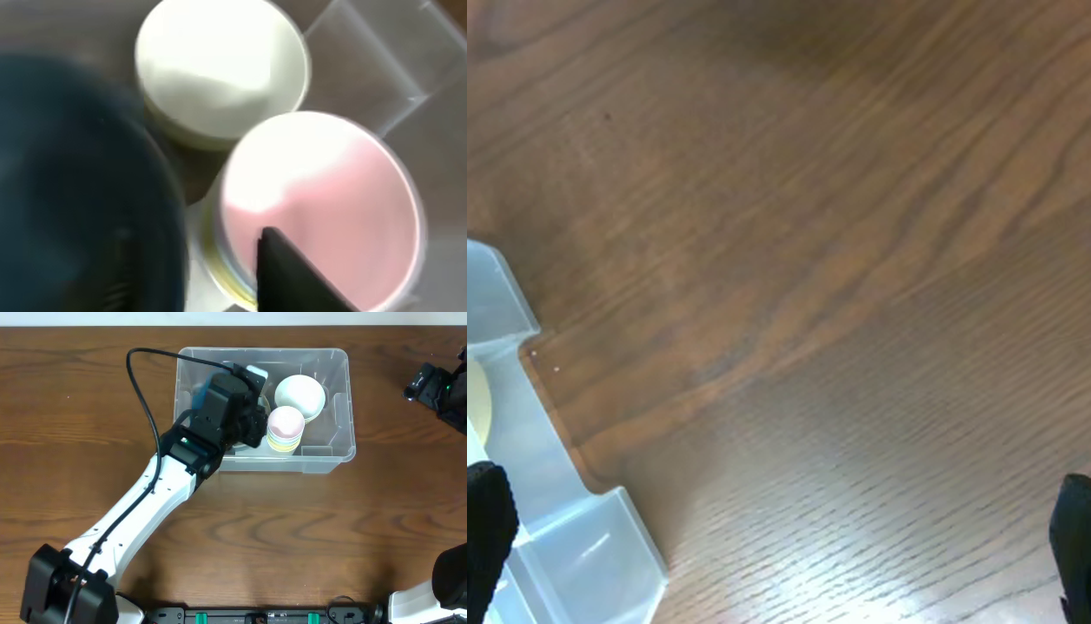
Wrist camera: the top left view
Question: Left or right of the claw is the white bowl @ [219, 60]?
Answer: right

